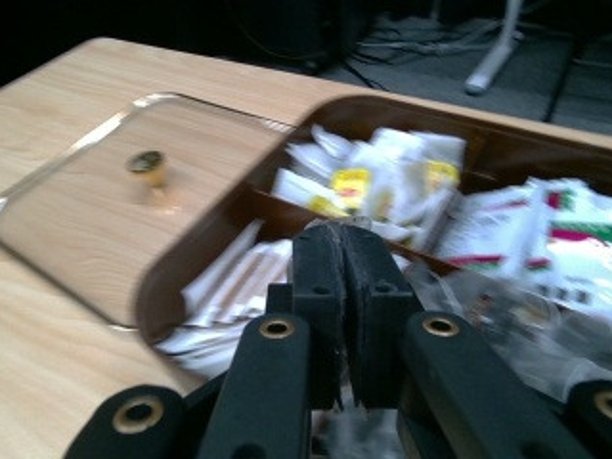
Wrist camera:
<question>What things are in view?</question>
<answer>I can see a wooden table, a clear tray with a small gold-coloured object on it, a brown divided tray full of packets and clear plastic items, a black gripper, and some cables on the floor behind.</answer>
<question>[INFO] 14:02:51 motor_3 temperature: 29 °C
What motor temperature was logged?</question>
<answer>The logged temperature of motor_3 was 29 °C.</answer>
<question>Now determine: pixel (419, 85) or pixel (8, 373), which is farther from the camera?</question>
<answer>Pixel (419, 85)</answer>
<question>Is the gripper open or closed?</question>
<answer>The gripper looks closed, with its fingers together.</answer>
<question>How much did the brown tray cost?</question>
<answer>I can't tell the brown tray's price from a photo.</answer>
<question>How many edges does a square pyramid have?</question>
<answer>A square pyramid has eight edges.</answer>
